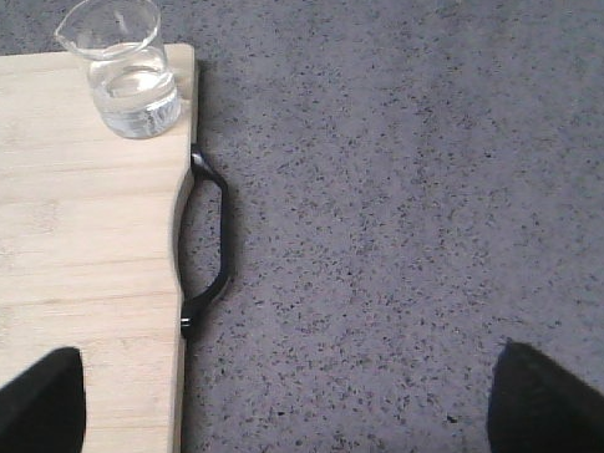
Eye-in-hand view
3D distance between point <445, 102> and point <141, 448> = 254 millimeters
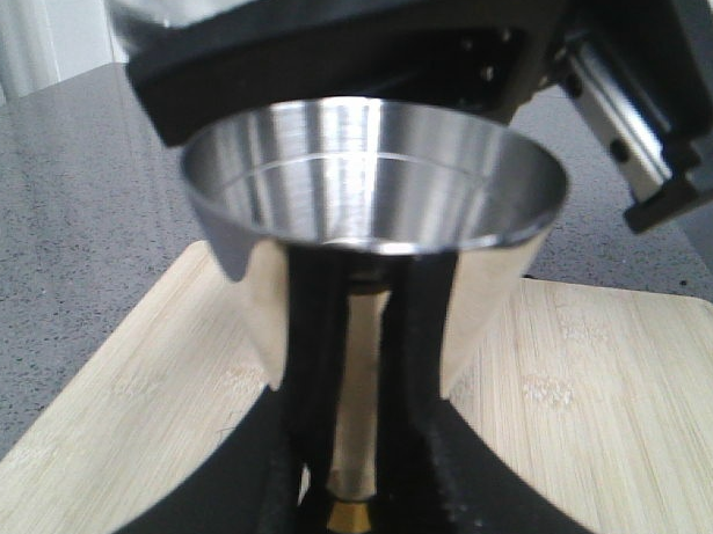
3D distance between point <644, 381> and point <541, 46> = 187 millimeters
